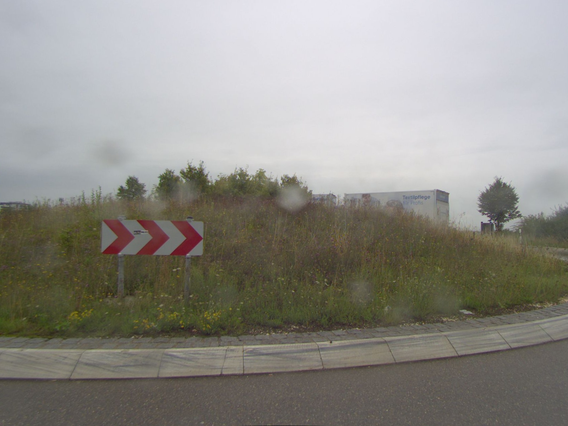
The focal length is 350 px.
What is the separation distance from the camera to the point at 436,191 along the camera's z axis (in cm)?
2329

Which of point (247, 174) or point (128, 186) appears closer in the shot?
point (247, 174)

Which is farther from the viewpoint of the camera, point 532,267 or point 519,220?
point 519,220

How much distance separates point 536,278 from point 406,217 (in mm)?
4974

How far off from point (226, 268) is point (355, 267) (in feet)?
8.60

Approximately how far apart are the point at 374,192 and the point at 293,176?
1252 centimetres

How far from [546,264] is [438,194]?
15638 millimetres

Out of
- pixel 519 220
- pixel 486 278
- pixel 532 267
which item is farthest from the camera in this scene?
pixel 519 220

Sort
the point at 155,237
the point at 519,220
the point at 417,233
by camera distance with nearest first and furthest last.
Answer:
the point at 155,237
the point at 417,233
the point at 519,220

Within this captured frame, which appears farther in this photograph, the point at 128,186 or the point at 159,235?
the point at 128,186

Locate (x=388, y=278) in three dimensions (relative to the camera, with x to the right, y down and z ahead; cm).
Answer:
(188, 113, 629)

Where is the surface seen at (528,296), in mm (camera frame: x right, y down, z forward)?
(4176, 1370, 5959)

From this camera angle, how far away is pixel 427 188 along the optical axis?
23.9 metres

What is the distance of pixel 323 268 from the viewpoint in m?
6.66

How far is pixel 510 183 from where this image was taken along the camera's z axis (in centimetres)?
3404

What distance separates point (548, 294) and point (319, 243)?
422 centimetres

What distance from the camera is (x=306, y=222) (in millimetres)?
9247

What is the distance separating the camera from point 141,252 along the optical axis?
521 centimetres

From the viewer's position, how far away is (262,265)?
6.45 m

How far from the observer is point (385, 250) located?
26.1ft

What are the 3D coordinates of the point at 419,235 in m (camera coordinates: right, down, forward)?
(3.62, 0.58, 9.34)

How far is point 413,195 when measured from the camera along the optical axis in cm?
2449

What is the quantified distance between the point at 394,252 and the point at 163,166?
10.2 m
